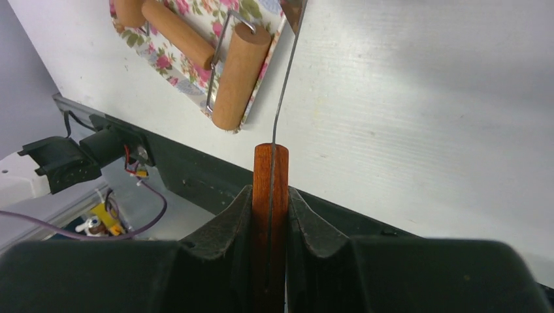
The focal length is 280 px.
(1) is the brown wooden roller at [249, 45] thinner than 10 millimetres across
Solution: No.
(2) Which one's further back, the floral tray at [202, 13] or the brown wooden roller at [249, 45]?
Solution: The floral tray.
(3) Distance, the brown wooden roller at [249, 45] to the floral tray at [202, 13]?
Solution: 0.082 metres.
